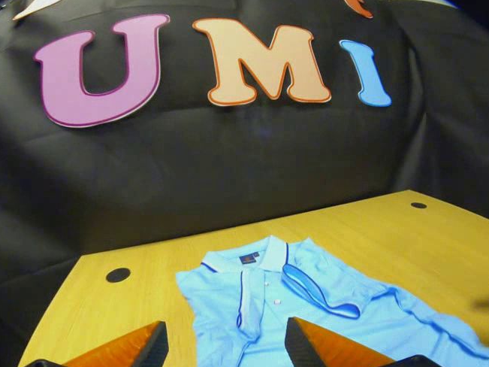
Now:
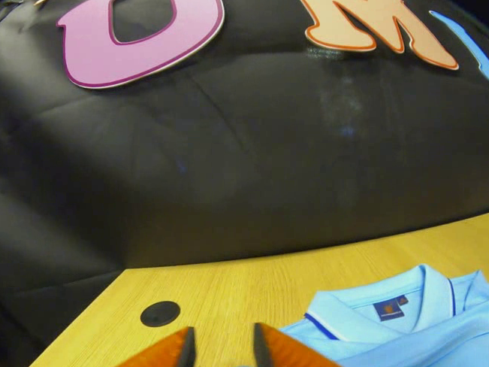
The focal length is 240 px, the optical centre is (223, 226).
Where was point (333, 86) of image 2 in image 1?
[219, 132]
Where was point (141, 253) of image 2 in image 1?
[93, 242]
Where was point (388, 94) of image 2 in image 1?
[257, 133]
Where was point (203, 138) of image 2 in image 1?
[139, 167]
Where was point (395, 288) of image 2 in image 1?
[252, 248]
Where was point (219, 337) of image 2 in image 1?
[157, 281]
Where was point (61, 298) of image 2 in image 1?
[37, 283]
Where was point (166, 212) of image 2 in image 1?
[115, 212]
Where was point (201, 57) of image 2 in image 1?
[140, 113]
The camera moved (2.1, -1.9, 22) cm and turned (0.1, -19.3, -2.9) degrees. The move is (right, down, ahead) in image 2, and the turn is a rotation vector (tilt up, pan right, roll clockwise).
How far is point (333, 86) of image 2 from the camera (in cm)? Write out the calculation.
Match in image 1: (219, 132)
Lens distortion: too large to triangulate
Depth by eye ≈ 23.7 cm
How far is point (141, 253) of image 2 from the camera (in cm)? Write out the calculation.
Match in image 1: (93, 242)
Lens distortion: too large to triangulate
Depth by eye ≈ 38.0 cm
